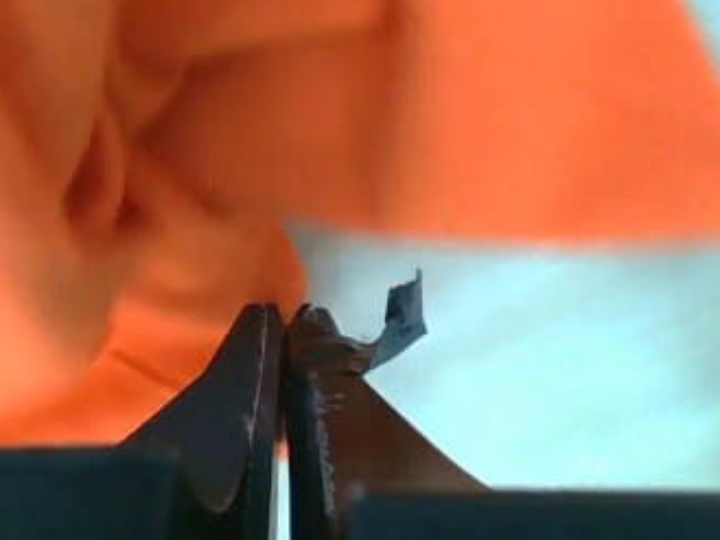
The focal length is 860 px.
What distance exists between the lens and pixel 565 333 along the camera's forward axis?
0.551ft

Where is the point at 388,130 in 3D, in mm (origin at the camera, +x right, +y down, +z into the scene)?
(5, -23, 142)

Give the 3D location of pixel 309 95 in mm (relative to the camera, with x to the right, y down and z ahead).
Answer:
(-9, -29, 143)

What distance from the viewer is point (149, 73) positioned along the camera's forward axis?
142 mm

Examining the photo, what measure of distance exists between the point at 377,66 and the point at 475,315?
0.054m

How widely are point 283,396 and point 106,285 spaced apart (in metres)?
0.056

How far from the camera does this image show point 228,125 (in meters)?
0.147

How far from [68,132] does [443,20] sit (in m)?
0.063

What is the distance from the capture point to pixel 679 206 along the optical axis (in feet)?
0.481

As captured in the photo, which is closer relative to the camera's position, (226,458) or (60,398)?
(226,458)

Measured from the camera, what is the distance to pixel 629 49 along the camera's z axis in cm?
13.3

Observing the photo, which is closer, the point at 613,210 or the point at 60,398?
the point at 613,210

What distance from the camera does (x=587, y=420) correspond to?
0.179 metres

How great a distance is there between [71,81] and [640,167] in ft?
0.308

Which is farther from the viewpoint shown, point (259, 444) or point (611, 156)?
point (611, 156)

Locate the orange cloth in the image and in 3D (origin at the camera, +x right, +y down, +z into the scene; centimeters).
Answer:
(38, 33), at (-5.1, -3.7, 13.0)

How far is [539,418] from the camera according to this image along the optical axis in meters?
0.180

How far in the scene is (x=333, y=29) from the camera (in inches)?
5.36
